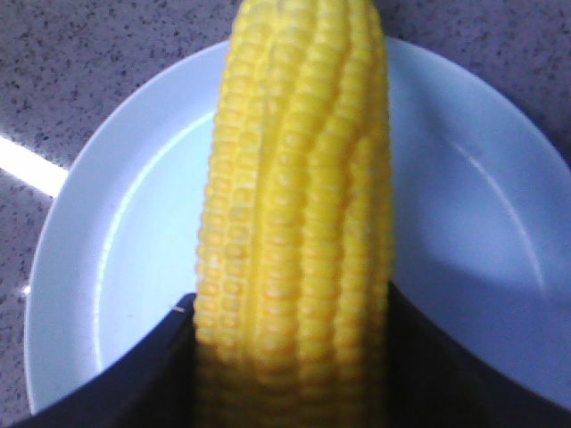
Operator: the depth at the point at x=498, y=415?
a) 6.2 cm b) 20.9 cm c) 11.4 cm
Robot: a
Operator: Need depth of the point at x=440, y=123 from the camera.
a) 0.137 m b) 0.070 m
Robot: a
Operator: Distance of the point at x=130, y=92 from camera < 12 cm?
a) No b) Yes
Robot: a
